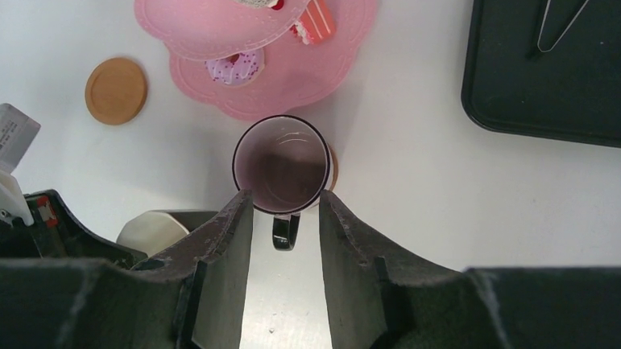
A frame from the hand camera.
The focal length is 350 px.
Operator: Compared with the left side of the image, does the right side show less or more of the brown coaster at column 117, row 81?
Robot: less
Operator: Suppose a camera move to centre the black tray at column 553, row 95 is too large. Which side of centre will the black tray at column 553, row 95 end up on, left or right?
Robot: left
